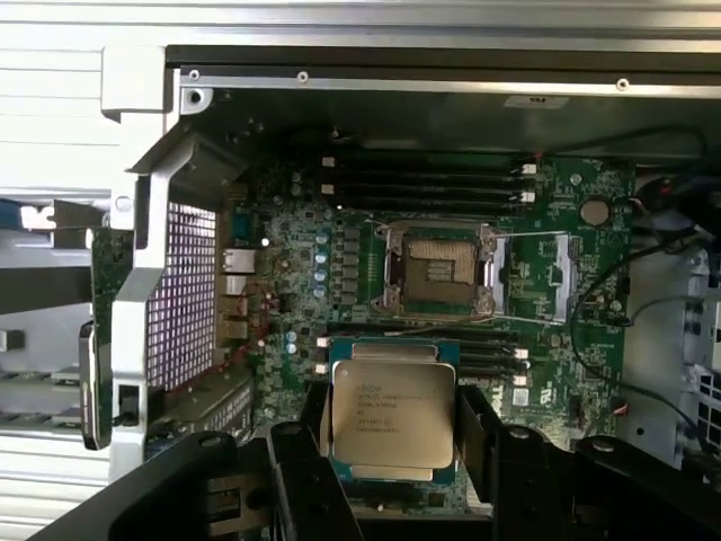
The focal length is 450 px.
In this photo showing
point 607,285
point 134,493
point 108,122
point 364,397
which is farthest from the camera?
point 108,122

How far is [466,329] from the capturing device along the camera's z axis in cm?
34.6

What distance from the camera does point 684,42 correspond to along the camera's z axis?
1.112 ft

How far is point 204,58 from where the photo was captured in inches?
7.88

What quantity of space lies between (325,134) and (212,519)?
271 millimetres

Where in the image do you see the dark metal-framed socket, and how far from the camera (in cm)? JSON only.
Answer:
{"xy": [437, 268], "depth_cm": 34.2}

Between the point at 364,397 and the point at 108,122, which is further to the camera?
the point at 108,122

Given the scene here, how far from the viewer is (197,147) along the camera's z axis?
0.226m

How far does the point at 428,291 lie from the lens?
0.344 metres

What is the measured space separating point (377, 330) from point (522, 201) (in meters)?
0.146

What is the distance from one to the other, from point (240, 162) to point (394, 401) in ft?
0.703

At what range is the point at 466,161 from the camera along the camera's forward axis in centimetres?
34.2

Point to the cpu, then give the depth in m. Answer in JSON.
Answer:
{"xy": [391, 411], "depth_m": 0.136}

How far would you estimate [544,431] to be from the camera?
13.59 inches

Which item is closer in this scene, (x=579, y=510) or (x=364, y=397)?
(x=579, y=510)

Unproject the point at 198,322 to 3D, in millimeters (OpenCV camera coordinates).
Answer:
(-106, 31, 292)

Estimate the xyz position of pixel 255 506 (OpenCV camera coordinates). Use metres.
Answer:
(-0.023, 0.051, 0.096)

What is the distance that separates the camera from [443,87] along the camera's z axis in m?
0.194

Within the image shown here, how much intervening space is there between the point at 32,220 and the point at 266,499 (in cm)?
24.4
